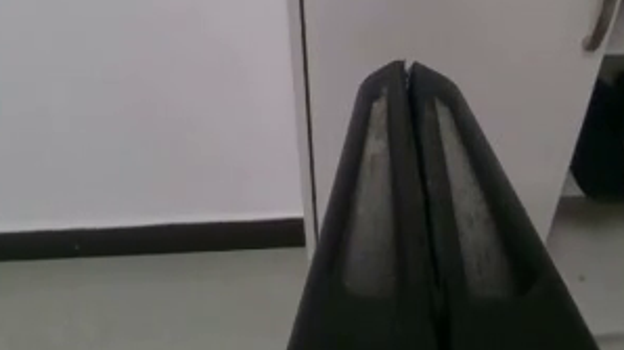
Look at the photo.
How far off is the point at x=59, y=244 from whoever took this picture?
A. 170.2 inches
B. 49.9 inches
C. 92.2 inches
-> B
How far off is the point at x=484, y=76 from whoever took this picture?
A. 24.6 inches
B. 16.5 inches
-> A
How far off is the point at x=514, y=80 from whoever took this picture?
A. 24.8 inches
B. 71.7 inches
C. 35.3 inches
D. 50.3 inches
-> A
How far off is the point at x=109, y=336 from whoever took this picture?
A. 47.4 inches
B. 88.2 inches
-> A
